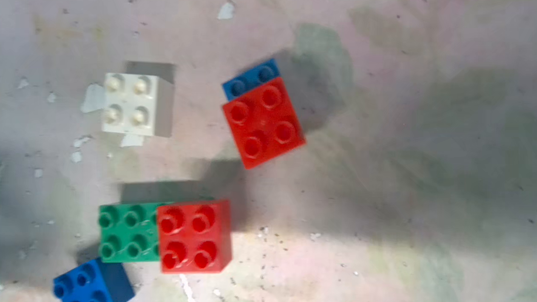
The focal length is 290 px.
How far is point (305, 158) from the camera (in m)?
0.172
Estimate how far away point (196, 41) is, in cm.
17.9
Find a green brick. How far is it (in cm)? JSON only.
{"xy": [127, 221], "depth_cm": 16.3}
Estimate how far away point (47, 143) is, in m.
0.195
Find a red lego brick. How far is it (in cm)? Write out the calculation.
Pixel: (261, 115)
Endpoints: (250, 91), (276, 156)
Span in pixels = √((276 - 250)² + (156 - 91)²) = 70 px
Actual span ≈ 3.1 cm
Distance = focal length × actual span / span in pixels = 290 × 3.1 / 70 = 12.8 cm
